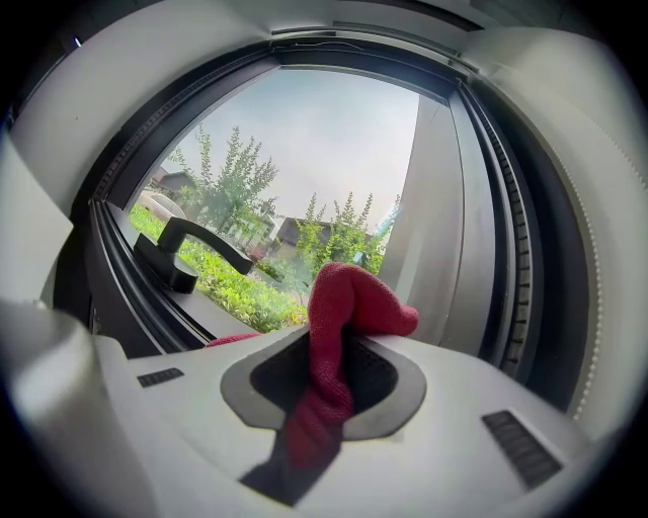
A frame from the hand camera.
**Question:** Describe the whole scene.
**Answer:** A wide-angle view looks out through a dark-framed window onto green shrubs, small trees and a pale sky. In the foreground, a white device with a grey-rimmed opening has a twisted piece of red fabric in it. Pale surfaces curve around the edges of the picture.

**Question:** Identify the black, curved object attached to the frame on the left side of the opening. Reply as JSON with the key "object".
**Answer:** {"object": "window handle"}

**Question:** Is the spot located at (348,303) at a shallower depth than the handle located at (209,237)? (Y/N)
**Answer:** Y

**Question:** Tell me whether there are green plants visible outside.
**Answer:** Yes, there are.

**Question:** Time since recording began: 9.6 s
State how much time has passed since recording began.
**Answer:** 9.6 seconds

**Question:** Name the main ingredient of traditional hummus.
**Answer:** Chickpeas

